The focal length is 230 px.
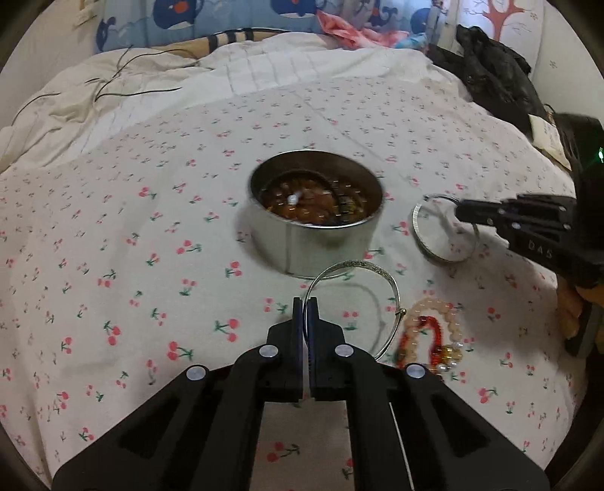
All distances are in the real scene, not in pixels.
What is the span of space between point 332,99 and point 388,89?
16.7 centimetres

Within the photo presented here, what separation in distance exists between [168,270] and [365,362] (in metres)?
0.147

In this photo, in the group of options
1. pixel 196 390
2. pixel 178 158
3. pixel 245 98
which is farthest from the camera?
pixel 245 98

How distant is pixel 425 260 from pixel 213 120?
1.075ft

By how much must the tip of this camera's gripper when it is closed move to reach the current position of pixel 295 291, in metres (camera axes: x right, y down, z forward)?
(-0.003, -0.005, 0.022)

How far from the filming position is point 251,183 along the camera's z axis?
159mm

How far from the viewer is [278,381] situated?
6.6 centimetres

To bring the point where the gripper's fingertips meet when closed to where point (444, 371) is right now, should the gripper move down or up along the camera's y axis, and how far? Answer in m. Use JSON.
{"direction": "down", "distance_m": 0.052}

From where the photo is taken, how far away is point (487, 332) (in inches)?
5.22

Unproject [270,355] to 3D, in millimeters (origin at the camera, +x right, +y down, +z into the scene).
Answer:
(-11, 38, 74)

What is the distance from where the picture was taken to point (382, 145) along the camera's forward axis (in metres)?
0.269

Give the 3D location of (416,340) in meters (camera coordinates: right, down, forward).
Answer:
(0.080, 0.065, 0.135)

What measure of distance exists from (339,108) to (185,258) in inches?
13.08

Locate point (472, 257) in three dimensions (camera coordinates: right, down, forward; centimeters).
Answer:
(16.2, 1.1, 17.6)

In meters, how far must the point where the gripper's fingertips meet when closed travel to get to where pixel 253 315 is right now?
0.032

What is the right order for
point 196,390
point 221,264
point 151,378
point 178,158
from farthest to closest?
1. point 178,158
2. point 221,264
3. point 151,378
4. point 196,390

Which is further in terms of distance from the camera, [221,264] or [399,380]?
[221,264]

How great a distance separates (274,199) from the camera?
0.185m

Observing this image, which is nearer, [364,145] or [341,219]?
[341,219]

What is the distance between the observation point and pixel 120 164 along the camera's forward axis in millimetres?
230

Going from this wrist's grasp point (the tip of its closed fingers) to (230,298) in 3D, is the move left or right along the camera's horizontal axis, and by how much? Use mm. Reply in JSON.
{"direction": "left", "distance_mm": 46}

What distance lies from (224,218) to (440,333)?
19.3 cm

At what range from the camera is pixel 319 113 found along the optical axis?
1.027 feet

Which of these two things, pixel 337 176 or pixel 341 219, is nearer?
pixel 341 219

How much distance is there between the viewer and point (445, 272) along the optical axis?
168mm

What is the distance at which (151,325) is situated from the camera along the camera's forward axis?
128mm

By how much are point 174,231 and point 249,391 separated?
0.158 m
